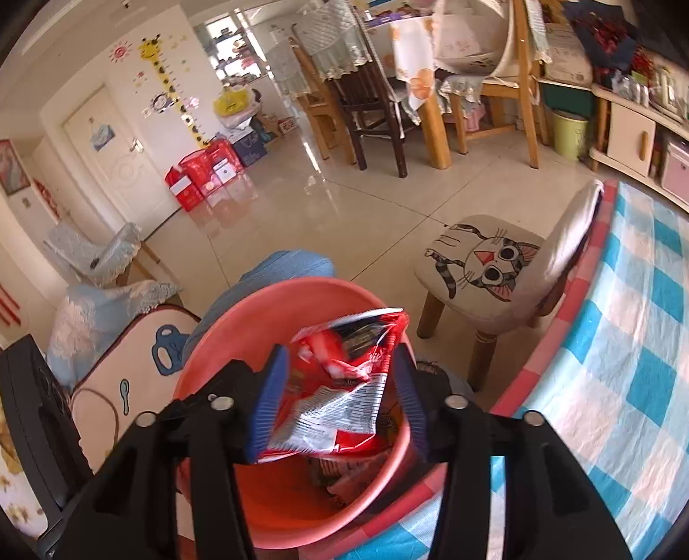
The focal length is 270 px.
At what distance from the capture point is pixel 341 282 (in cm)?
22.1

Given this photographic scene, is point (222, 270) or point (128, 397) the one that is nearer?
point (128, 397)

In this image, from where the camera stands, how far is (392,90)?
0.950m

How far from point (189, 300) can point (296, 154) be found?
1599 millimetres

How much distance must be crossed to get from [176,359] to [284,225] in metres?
1.061

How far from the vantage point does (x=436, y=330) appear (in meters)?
0.704

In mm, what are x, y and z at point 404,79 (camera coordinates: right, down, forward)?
(239, -807, 853)

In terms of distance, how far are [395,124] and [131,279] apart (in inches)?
82.34

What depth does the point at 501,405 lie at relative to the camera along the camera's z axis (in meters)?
0.157

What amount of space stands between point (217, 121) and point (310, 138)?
111.8 cm

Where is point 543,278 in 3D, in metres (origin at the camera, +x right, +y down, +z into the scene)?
(0.198, -0.002, 0.218)

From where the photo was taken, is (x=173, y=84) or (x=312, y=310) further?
(x=173, y=84)

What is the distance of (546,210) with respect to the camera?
2.700 feet

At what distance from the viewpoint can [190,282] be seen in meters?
1.430

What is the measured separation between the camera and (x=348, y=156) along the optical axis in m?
1.568

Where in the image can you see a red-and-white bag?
[342, 388]

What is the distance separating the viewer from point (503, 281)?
42.5cm

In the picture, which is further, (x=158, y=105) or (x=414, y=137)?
(x=158, y=105)
